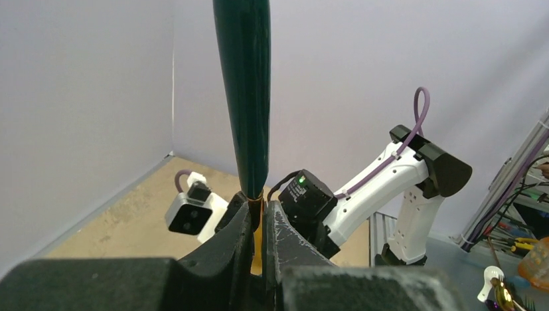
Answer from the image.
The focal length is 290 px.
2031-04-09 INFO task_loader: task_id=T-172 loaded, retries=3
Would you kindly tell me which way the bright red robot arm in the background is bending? The robot arm is white and black, not red.
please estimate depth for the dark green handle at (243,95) about 0.082 meters
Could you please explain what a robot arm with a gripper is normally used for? It is normally used to pick up, hold and move objects.
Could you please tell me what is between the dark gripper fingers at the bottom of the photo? A long, glossy dark green object that narrows towards its lower end is between the gripper fingers.
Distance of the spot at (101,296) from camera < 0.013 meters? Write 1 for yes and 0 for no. 0
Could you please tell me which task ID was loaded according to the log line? The loaded task ID was T-172.
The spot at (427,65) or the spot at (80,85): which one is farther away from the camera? the spot at (427,65)
